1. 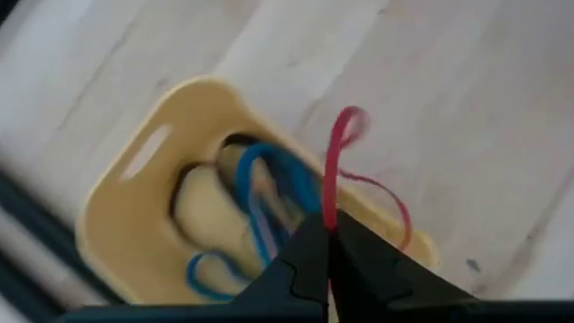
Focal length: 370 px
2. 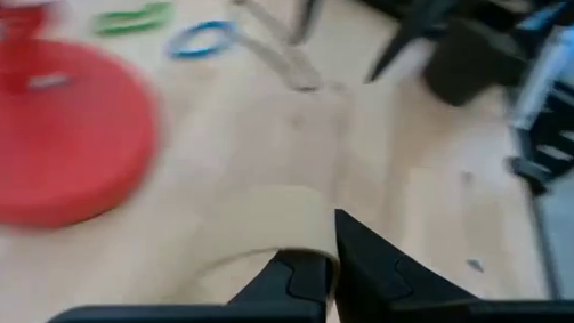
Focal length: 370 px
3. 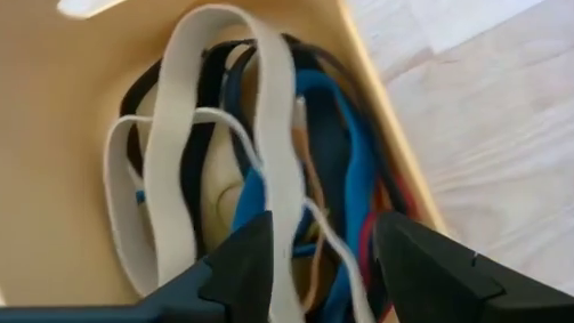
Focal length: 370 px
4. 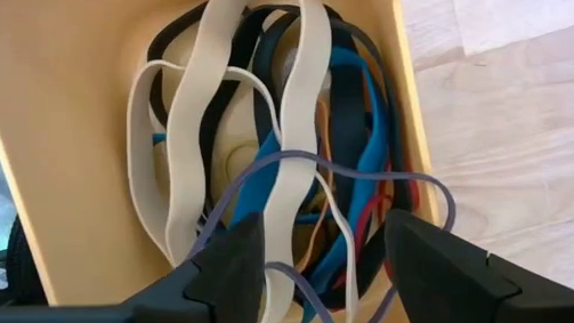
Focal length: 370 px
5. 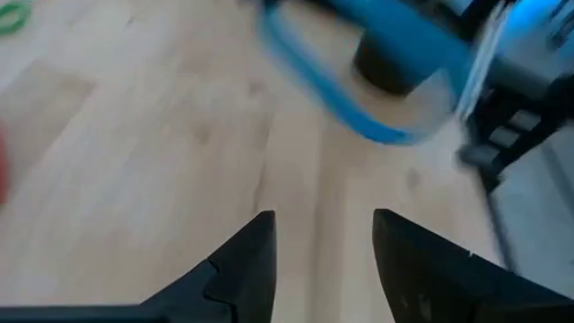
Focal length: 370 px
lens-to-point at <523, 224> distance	187 centimetres
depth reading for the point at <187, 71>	33 centimetres
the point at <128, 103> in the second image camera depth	26 centimetres
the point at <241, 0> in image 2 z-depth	44 centimetres
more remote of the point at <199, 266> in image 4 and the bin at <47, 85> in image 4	The bin at <47, 85> in image 4
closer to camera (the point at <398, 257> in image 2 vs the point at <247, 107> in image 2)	The point at <398, 257> in image 2
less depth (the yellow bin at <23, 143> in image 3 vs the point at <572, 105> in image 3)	The yellow bin at <23, 143> in image 3
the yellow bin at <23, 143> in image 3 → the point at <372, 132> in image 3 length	14 centimetres
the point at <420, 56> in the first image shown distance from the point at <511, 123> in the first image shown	9 centimetres
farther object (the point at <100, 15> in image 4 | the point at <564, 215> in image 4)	The point at <564, 215> in image 4
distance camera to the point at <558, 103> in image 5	57 centimetres
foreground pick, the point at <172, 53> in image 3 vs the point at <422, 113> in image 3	The point at <172, 53> in image 3
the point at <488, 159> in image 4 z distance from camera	19 centimetres
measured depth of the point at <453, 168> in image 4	19 centimetres
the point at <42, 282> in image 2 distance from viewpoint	21 centimetres
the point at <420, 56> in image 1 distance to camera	30 centimetres
